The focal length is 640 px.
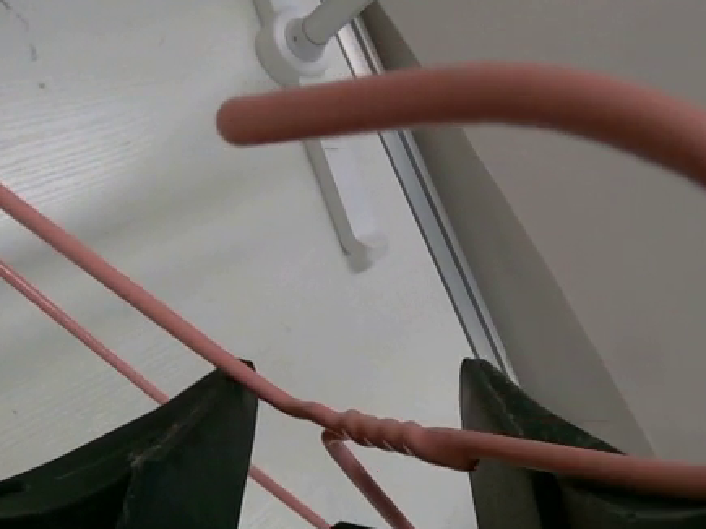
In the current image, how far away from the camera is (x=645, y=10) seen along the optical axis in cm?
47.3

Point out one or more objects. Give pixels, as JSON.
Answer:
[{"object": "pink wire hanger", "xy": [588, 96]}]

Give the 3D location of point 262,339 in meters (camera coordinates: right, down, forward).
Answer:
(-0.067, 0.057, 0.476)

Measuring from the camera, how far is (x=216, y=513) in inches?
4.24

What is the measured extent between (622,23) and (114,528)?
0.52 metres

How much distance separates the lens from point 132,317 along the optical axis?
419 millimetres

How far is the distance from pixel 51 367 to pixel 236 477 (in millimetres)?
306

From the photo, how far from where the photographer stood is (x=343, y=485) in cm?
49.4

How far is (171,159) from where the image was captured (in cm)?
45.9

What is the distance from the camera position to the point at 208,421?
0.10 meters

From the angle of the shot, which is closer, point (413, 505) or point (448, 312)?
point (413, 505)

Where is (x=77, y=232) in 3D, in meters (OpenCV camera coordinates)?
(-0.174, -0.020, 0.409)

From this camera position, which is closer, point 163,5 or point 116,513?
point 116,513

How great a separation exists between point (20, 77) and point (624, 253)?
486 mm

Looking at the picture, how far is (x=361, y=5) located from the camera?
461mm

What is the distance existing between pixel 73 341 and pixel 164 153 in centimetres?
14.6

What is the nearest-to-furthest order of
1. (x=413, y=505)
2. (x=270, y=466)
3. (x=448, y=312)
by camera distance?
(x=270, y=466), (x=413, y=505), (x=448, y=312)

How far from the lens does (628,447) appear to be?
0.64 metres
